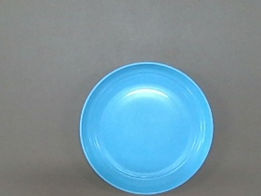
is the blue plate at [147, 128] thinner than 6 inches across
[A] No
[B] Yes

A

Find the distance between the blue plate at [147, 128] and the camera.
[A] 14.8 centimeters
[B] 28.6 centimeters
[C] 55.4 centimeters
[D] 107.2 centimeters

C

